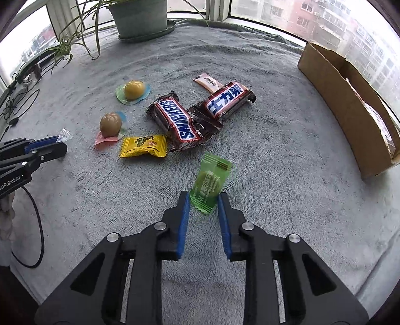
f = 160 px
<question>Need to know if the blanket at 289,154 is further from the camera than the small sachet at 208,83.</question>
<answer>no</answer>
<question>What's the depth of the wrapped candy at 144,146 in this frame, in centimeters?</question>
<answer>13.1 centimeters</answer>
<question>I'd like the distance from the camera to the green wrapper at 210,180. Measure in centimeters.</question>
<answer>11.4 centimeters</answer>
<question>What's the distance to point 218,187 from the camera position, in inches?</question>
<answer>4.5 inches</answer>
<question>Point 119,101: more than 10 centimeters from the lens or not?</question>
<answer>yes</answer>
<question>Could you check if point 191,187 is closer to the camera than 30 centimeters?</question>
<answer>yes</answer>
